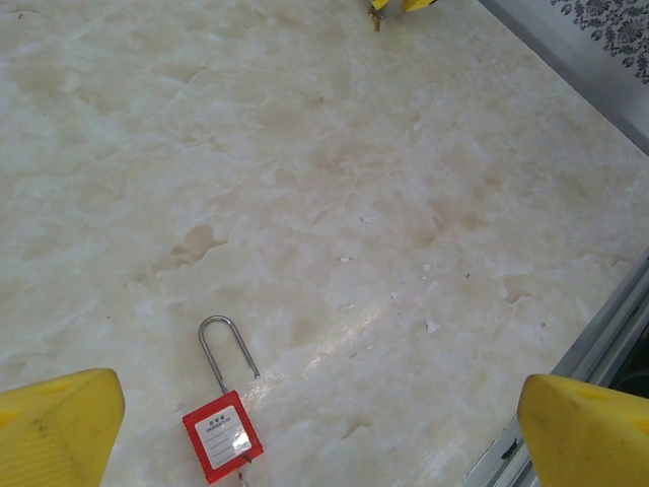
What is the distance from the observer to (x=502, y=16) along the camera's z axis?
0.64m

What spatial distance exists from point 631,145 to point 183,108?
599 mm

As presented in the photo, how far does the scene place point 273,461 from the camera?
27.7 centimetres

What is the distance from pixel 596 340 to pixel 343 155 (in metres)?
0.32

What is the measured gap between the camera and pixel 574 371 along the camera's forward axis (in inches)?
14.57

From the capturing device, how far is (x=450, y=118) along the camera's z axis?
0.48 m

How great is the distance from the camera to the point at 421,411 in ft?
1.04

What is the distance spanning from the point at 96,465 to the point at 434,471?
0.28m

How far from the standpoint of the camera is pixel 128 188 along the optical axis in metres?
0.34

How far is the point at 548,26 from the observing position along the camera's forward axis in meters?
0.62

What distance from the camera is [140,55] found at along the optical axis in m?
0.41

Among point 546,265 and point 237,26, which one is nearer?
point 546,265

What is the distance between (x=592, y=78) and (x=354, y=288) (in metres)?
0.55

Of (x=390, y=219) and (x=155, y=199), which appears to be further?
(x=390, y=219)

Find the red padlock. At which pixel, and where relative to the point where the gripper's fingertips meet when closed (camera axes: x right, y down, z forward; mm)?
(221, 441), offset (-63, 91, 162)

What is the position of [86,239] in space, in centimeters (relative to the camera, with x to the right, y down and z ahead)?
(-18.2, -0.5, 31.2)

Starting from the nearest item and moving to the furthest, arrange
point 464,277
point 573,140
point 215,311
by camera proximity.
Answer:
1. point 215,311
2. point 464,277
3. point 573,140

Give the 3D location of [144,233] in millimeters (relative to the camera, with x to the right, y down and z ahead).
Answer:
(-142, -11, 325)
